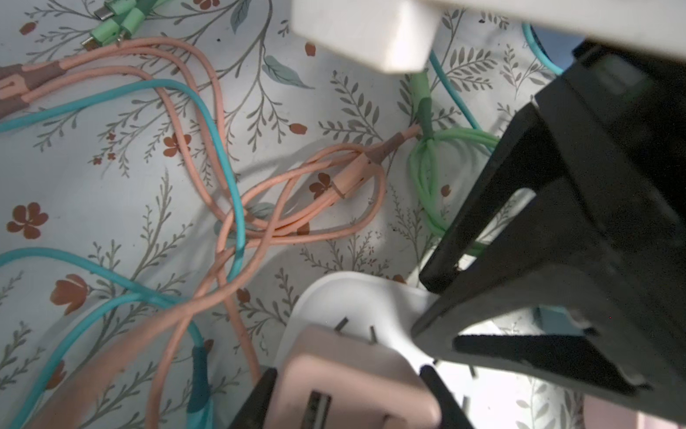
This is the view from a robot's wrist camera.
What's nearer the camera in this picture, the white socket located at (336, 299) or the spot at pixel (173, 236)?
The white socket located at (336, 299)

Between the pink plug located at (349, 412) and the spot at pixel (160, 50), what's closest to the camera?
The pink plug located at (349, 412)

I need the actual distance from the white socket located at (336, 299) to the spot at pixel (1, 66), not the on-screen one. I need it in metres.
Roughly 0.209 metres

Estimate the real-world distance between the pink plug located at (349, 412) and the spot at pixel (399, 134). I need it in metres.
Roughly 0.112 metres

